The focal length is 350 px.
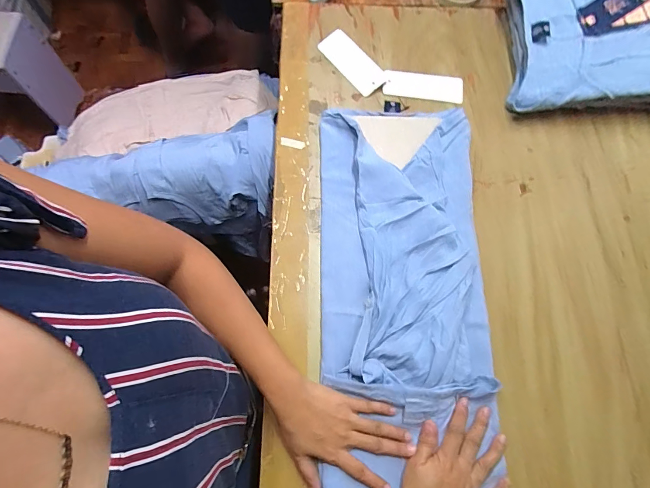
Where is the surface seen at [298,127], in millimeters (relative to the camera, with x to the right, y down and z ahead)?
(-42, -170, 524)

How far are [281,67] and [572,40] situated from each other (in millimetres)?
415

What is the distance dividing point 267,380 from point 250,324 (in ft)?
0.206

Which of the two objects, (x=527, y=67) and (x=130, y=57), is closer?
(x=527, y=67)

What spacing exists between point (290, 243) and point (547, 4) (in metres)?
0.497

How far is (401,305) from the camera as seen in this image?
415 mm

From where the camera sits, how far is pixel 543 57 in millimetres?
537

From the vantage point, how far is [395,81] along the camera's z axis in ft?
1.856

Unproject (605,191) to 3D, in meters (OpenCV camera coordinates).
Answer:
(0.386, -0.070, 0.525)

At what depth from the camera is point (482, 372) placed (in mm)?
414

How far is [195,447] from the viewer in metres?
0.234

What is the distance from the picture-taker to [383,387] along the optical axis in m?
0.382

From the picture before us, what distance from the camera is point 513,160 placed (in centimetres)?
53.3

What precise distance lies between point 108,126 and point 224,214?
1.846ft

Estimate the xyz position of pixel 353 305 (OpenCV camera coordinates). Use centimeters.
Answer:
(3.3, 7.4, 42.1)

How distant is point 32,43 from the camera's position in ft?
4.091

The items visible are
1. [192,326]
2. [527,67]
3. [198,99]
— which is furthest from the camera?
[198,99]

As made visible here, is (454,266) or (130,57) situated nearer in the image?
(454,266)

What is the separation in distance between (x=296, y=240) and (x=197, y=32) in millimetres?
1538

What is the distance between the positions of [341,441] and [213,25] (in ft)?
5.529

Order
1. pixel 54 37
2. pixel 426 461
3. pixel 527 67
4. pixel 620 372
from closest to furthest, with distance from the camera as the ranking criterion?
1. pixel 426 461
2. pixel 620 372
3. pixel 527 67
4. pixel 54 37

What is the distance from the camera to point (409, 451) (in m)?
0.372

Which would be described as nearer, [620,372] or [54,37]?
[620,372]
